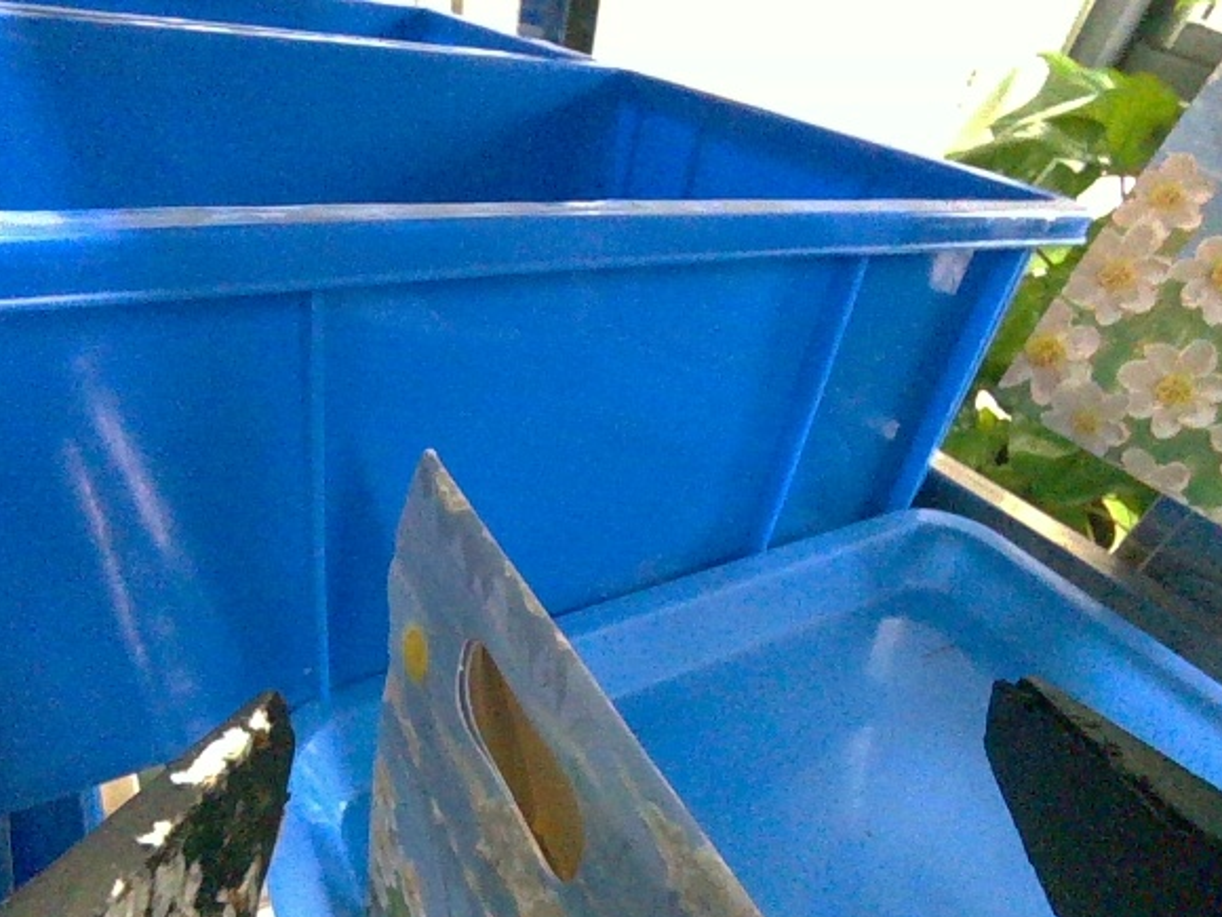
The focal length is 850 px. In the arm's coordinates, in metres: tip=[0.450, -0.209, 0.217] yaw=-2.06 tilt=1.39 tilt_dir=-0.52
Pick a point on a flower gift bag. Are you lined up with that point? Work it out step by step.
Flower gift bag: at (544, 875)
Going straight down, the gripper lands at: (629, 769)
Gap right in the image ≈ -0.007 m
Gap up in the image ≈ 0.001 m
Image right, in the arm's axes = (cos(yaw), sin(yaw)) = (cos(-2.06), sin(-2.06)) = (-0.470, -0.883)
Image up, in the arm's axes = (-sin(yaw), cos(yaw)) = (0.883, -0.470)
Move = gap right * image right + gap up * image up = -0.007 * (-0.470, -0.883) + 0.001 * (0.883, -0.470) = (0.004, 0.006) m
Goal = tip + move = (0.450, -0.209) + (0.004, 0.006) = (0.454, -0.203) m
Distance to move = sqrt(0.004^2 + 0.006^2) = 0.007 m
Lined up (within 0.02 m)? 0.007 < 0.02, so yes
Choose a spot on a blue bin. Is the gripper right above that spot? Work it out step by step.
Blue bin: at (679, 321)
Going straight down, the gripper lands at: (629, 769)
Gap right in the image ≈ 0.032 m
Gap up in the image ≈ 0.184 m
Image right, in the arm's axes = (cos(yaw), sin(yaw)) = (cos(-2.06), sin(-2.06)) = (-0.470, -0.883)
Image up, in the arm's axes = (-sin(yaw), cos(yaw)) = (0.883, -0.470)
Move = gap right * image right + gap up * image up = 0.032 * (-0.470, -0.883) + 0.184 * (0.883, -0.470) = (0.147, -0.115) m
Goal = tip + move = (0.450, -0.209) + (0.147, -0.115) = (0.597, -0.324) m
Distance to move = sqrt(0.147^2 + (-0.115)^2) = 0.187 m
Lined up (within 0.02 m)? 0.187 >= 0.02, so no
